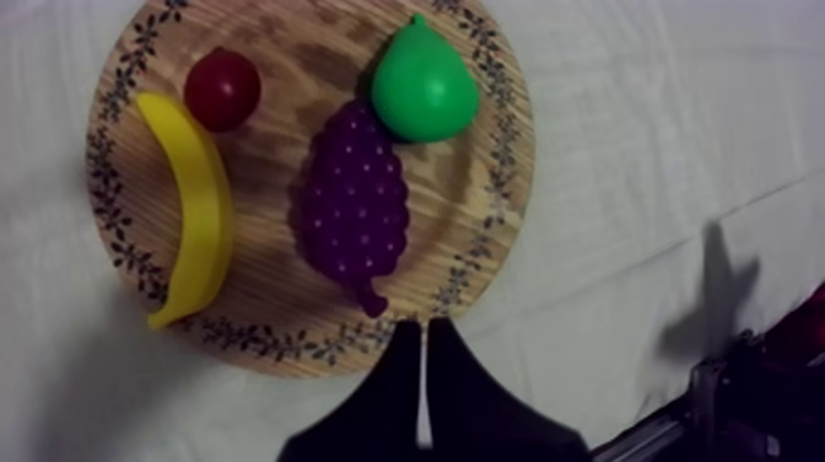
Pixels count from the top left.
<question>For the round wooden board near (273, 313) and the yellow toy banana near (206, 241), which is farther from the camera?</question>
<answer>The round wooden board</answer>
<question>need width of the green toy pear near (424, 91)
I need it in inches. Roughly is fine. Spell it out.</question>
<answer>Three inches</answer>
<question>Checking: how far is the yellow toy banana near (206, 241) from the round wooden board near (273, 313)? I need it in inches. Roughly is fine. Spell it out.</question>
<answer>Three inches</answer>
